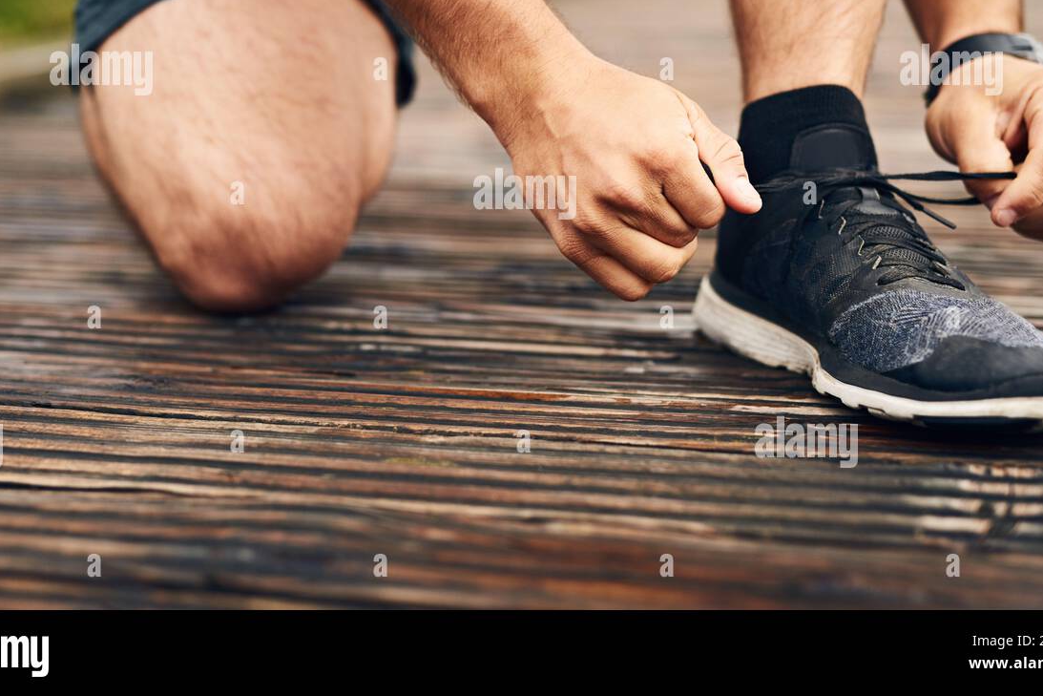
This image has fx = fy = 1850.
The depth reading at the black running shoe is 101.7 cm.
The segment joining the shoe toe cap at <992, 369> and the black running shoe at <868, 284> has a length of 10.1 cm.
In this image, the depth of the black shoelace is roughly 104.5 cm.
